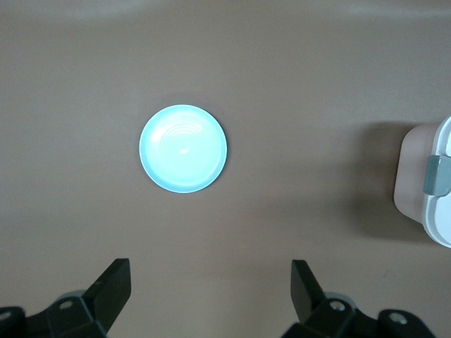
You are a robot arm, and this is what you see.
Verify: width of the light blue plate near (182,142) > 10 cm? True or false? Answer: True
